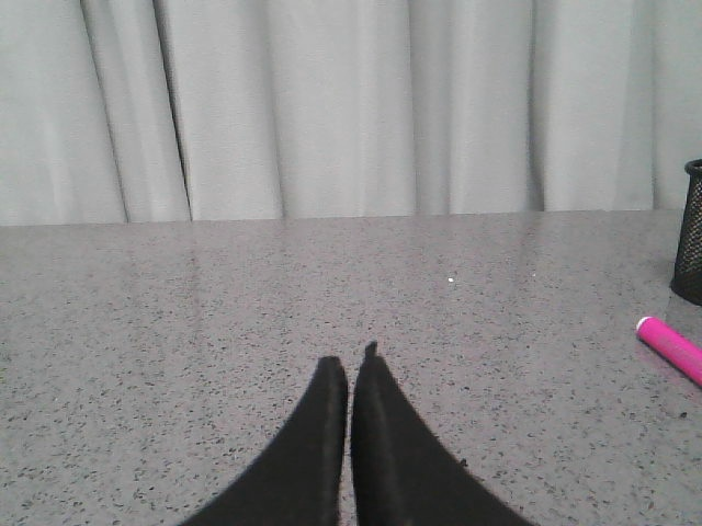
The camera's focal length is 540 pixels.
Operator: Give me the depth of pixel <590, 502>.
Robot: 22.2 centimeters
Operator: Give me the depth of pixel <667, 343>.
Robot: 32.1 centimeters
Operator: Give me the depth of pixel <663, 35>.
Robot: 62.2 centimeters
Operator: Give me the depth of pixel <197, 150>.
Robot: 60.3 centimeters
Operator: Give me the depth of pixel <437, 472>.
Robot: 7.2 centimeters
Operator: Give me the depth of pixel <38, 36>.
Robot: 56.0 centimeters
